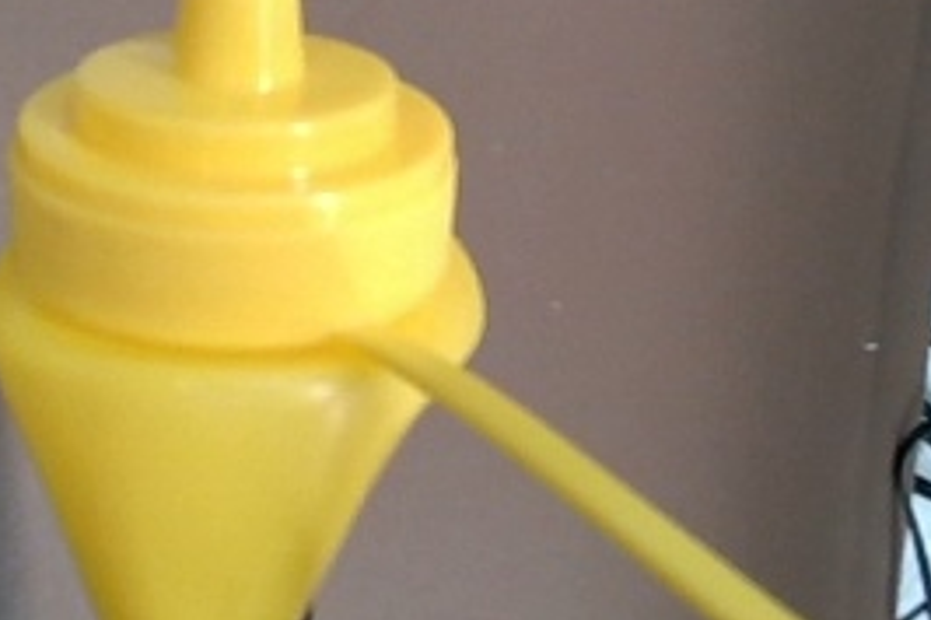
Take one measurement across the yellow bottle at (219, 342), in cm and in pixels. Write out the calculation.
Actual span ≈ 3.6 cm
Opposite edges: (6, 256), (411, 421)
Apparent span = √((411 − 6)² + (421 − 256)²) = 437 px
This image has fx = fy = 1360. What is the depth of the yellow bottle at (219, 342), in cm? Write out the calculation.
Distance = focal length × actual span ÷ apparent span = 1360 × 3.6 ÷ 437 = 11.2 cm
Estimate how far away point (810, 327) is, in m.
0.404
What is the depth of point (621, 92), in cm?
31.0
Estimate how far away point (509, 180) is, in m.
0.290
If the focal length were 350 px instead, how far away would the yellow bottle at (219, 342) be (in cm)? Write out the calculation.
Distance = focal length × actual span ÷ apparent span = 350 × 3.6 ÷ 437 = 2.9 cm
